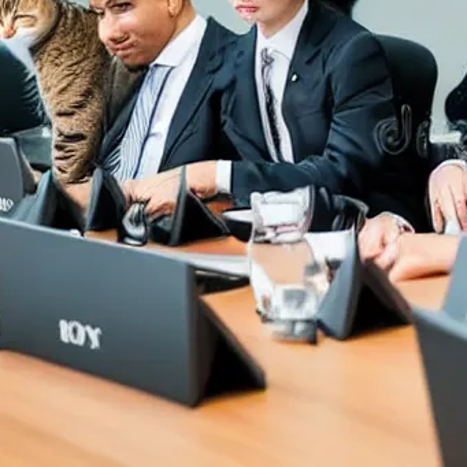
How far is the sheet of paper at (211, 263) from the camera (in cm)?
189.0
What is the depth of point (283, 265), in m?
1.68
